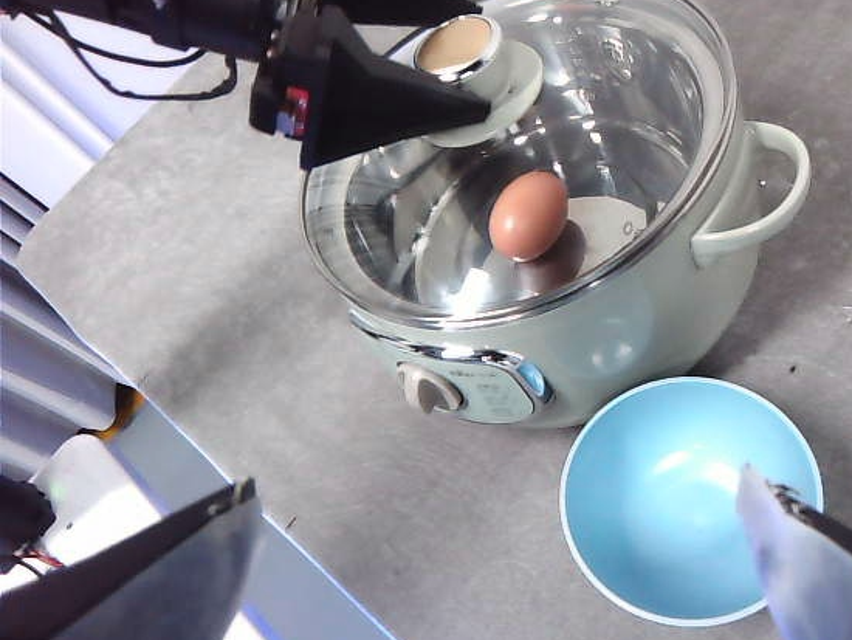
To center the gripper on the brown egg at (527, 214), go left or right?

right

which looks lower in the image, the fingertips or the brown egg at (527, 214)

the fingertips

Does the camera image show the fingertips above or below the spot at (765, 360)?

below

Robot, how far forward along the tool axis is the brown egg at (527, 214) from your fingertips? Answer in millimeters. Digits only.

291

